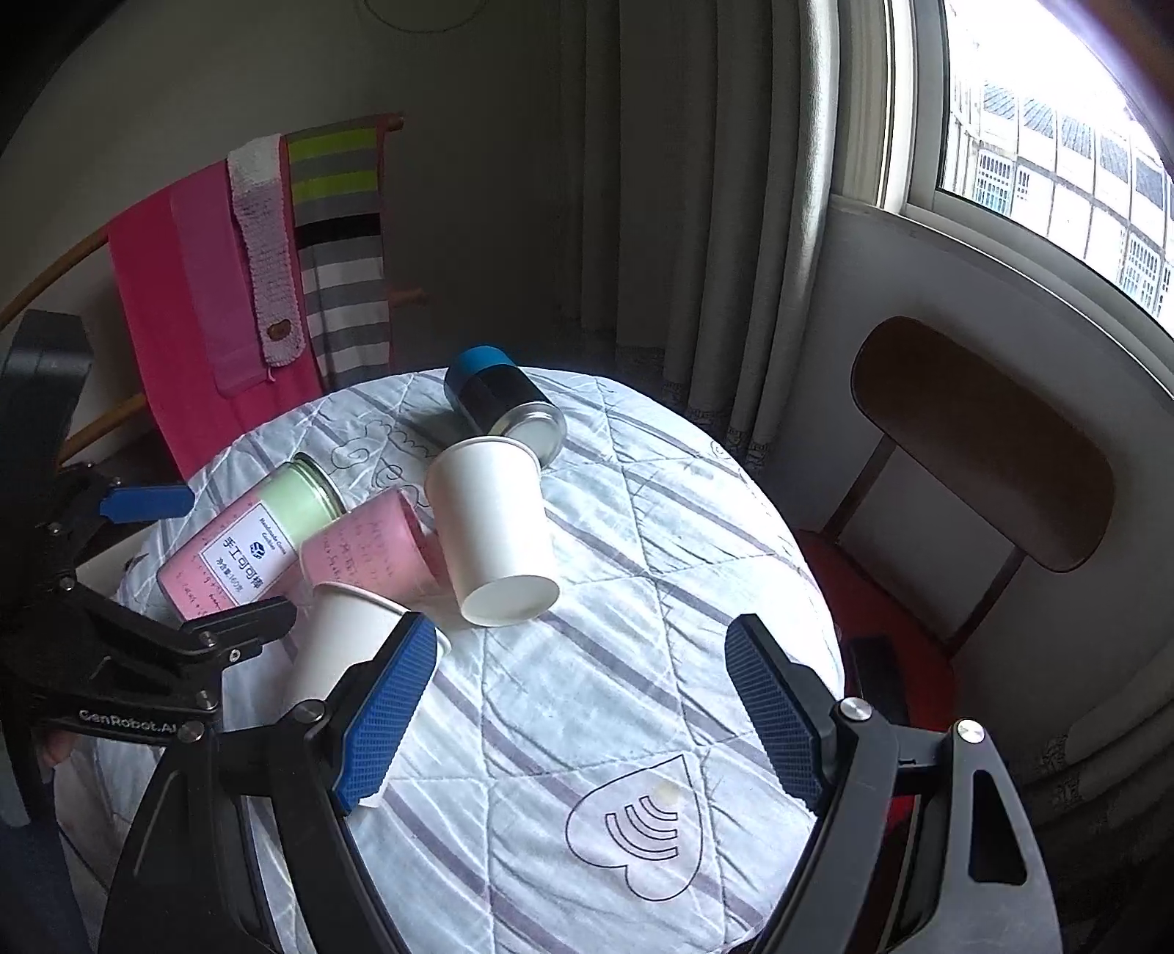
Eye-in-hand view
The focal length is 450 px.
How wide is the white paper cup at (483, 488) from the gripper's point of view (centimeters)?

About 5.6 cm, judging by the image.

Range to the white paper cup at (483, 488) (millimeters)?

231 mm, roughly.

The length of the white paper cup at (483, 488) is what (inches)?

4.0 in or so.

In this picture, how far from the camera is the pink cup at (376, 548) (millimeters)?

I'd say 217 mm.

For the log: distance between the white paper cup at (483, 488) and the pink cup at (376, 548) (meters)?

It's about 0.064 m.

